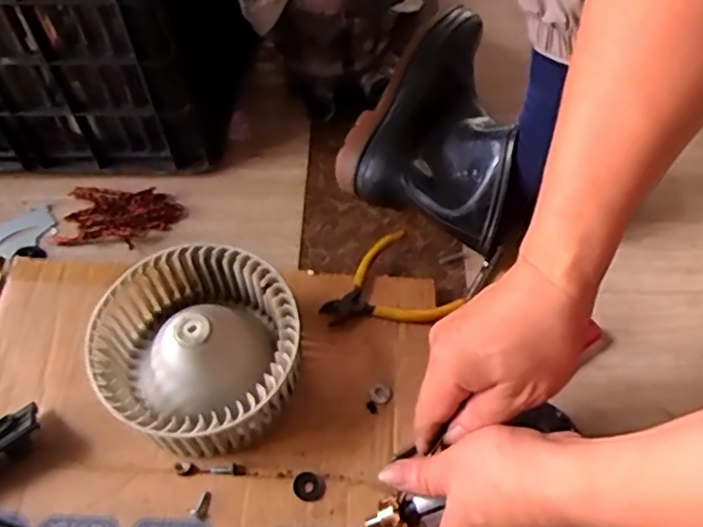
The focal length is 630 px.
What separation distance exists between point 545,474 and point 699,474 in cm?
7.6

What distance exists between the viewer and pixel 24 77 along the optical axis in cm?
58.1

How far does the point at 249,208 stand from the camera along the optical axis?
2.075ft

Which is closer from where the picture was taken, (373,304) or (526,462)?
(526,462)

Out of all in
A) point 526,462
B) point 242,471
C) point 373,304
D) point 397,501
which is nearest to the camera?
point 526,462

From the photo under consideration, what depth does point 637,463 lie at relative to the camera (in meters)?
0.280

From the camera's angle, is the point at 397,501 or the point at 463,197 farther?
the point at 463,197

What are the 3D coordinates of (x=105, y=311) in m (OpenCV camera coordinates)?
(-0.174, 0.034, 0.451)

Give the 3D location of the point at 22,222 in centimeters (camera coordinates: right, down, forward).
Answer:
(-31.9, -4.0, 61.5)

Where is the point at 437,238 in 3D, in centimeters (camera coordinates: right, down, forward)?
(8.1, -2.4, 59.9)

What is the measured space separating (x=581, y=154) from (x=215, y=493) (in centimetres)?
32.6

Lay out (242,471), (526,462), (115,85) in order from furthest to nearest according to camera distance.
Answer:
1. (115,85)
2. (242,471)
3. (526,462)

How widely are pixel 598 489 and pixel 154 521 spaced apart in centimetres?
29.8

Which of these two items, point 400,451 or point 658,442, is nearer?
point 658,442

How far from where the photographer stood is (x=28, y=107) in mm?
612

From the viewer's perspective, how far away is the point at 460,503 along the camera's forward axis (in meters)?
0.347

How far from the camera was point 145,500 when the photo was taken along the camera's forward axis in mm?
444

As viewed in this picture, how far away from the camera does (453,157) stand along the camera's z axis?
577 millimetres

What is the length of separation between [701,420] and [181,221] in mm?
479

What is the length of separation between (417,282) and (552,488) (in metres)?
0.261

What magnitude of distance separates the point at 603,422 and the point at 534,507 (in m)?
0.191

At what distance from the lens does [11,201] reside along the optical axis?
24.89 inches

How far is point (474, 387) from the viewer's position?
359 millimetres
